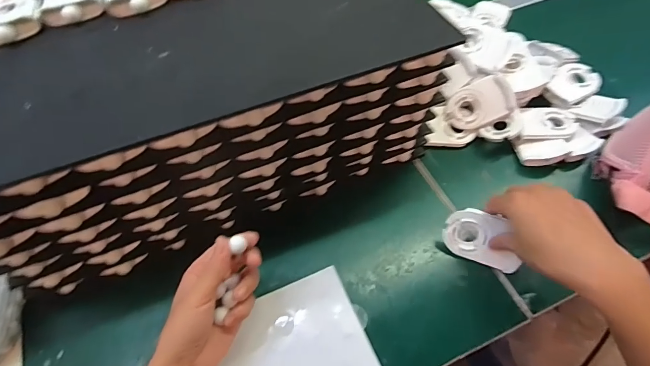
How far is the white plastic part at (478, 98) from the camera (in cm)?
50.6
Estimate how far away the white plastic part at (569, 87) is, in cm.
53.9
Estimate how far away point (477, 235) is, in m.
0.410
